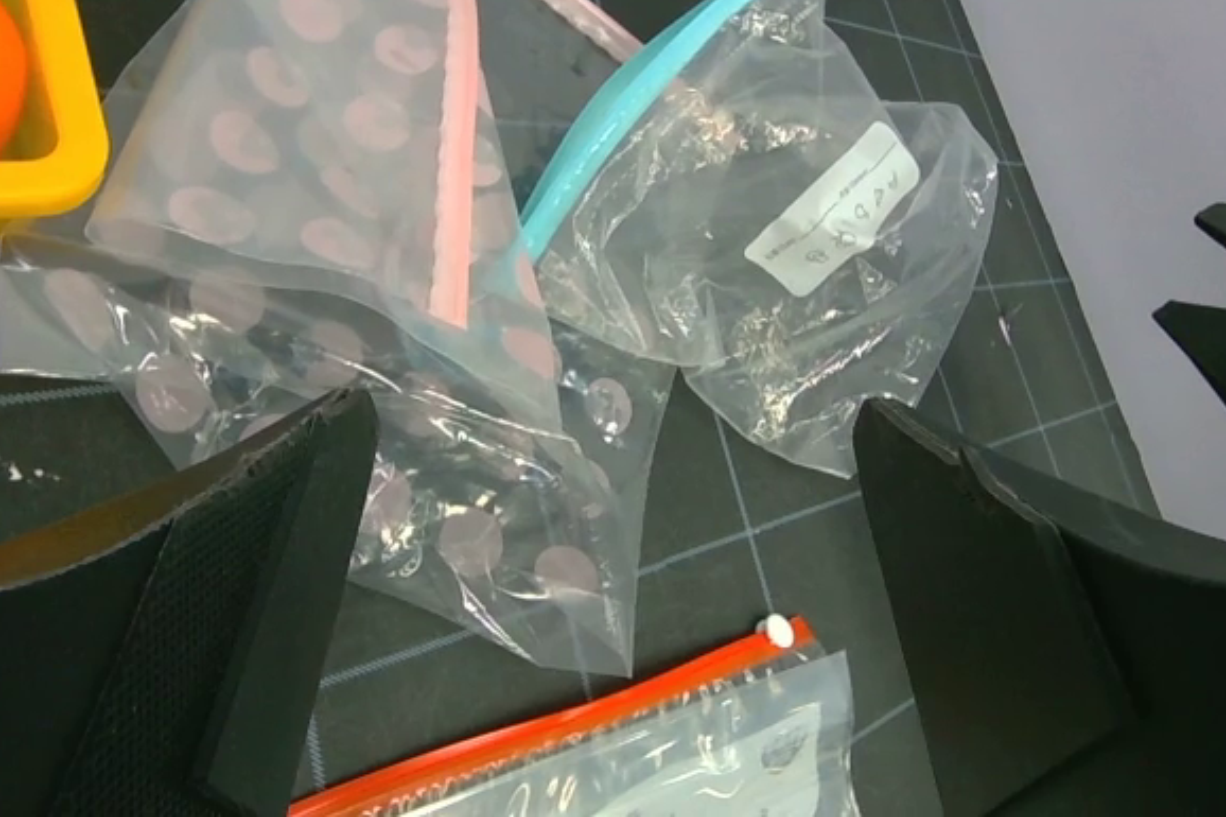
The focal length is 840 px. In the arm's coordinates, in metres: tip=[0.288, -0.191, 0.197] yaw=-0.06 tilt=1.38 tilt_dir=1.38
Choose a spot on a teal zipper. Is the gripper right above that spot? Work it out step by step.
Teal zipper: pixel (633, 90)
Going straight down, the gripper lands at: (313, 560)
Gap right in the image ~ 0.090 m
Gap up in the image ~ 0.204 m
Image right, in the arm's axes = (cos(yaw), sin(yaw)) = (cos(-0.06), sin(-0.06)) = (0.998, -0.060)
Image up, in the arm's axes = (-sin(yaw), cos(yaw)) = (0.060, 0.998)
Move = gap right * image right + gap up * image up = 0.090 * (0.998, -0.060) + 0.204 * (0.060, 0.998) = (0.102, 0.198) m
New position = tip + move = (0.288, -0.191) + (0.102, 0.198) = (0.390, 0.007) m
Length of the move = sqrt(0.102**2 + 0.198**2) = 0.223 m
Lined up (within 0.02 m)? 0.223 >= 0.02, so no
